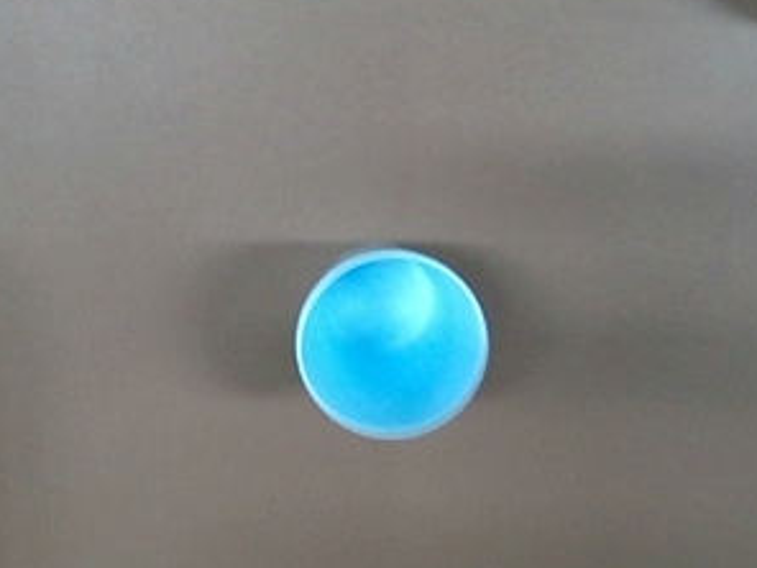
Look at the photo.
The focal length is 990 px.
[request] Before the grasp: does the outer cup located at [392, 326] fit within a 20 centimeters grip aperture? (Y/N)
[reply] Y
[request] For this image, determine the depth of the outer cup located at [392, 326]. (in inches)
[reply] 18.8 inches
